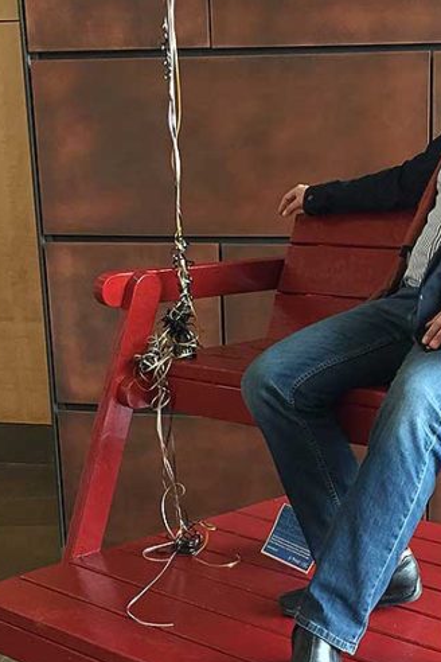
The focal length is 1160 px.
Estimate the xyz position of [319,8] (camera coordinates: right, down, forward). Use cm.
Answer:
(26, -84, 315)

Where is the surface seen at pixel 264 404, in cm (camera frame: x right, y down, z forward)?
(8, 13, 209)

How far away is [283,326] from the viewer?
8.53 ft

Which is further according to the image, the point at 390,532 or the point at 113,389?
the point at 113,389

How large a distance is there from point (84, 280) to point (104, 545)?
2.66ft

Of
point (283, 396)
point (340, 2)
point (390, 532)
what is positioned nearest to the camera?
point (390, 532)

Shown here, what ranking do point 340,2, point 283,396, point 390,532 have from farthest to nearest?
point 340,2
point 283,396
point 390,532

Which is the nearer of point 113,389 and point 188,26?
point 113,389

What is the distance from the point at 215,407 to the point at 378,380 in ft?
1.07

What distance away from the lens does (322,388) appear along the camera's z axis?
2091 millimetres

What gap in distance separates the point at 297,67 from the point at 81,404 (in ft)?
3.75

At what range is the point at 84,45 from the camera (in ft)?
10.9

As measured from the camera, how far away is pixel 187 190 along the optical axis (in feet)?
10.9

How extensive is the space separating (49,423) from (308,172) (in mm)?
2261

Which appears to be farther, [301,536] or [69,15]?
[69,15]

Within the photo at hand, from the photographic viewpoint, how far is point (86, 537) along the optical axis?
7.56 feet

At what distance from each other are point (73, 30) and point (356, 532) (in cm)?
205

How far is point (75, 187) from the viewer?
11.1ft

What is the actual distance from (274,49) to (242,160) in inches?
11.9

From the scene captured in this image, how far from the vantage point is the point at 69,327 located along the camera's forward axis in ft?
11.3

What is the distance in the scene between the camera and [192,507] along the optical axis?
136 inches

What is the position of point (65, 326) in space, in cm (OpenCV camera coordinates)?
(-45, -1, 345)

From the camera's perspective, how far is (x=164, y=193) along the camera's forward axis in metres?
3.34
